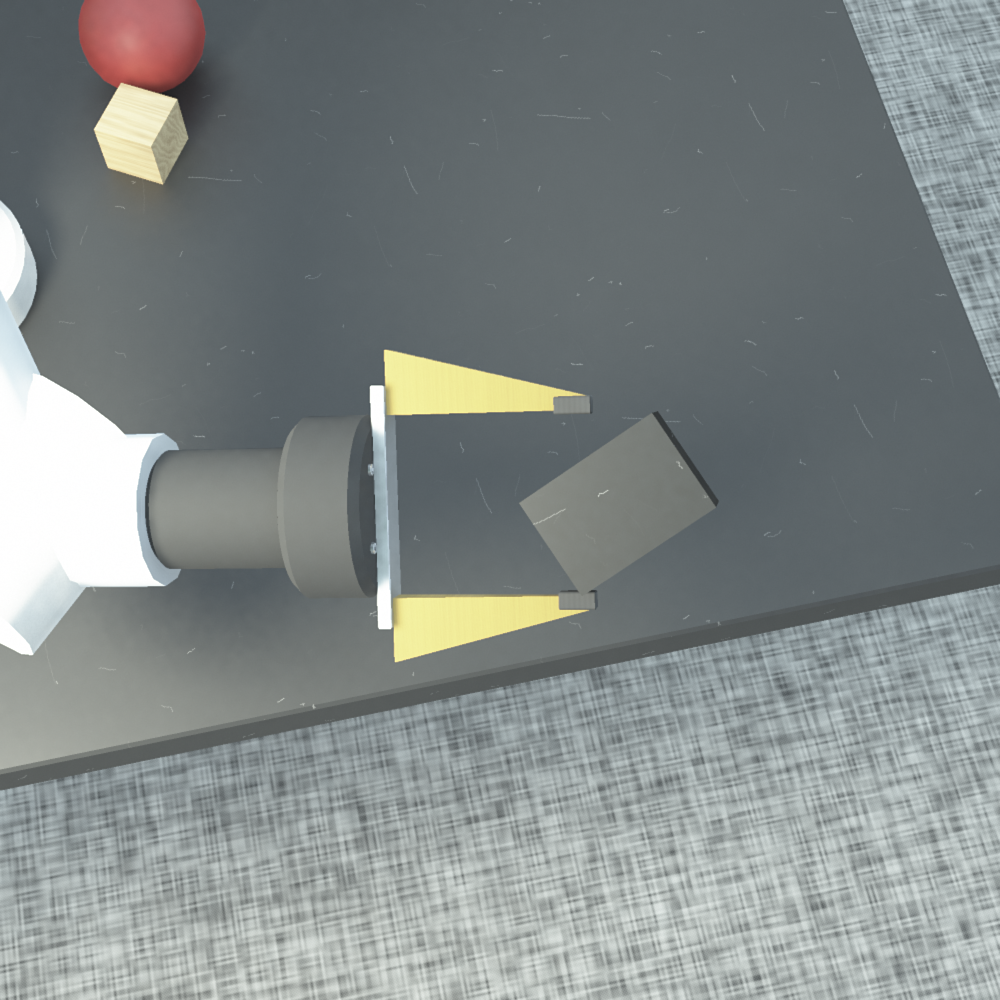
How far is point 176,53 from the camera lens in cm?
100.7

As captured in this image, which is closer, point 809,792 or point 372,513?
point 372,513

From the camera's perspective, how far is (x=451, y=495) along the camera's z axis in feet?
3.041

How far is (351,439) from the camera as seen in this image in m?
0.695

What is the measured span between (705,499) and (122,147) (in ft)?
1.630

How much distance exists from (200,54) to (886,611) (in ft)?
3.472

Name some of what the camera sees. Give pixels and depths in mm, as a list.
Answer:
- cube (141, 133): 991 mm

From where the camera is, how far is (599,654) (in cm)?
89.3

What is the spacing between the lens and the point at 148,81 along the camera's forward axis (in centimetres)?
101.4

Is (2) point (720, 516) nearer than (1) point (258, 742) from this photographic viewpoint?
Yes

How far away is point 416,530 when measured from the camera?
3.011ft

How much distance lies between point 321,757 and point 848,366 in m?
0.933

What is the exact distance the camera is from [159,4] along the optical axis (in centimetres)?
99.6

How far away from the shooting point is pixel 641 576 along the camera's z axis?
904mm

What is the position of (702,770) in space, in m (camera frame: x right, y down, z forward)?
(0.212, 0.284, 1.721)

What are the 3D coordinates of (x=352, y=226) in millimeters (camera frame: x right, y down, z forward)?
(-90, -168, 1006)

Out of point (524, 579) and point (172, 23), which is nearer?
point (524, 579)

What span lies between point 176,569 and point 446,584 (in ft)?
0.634
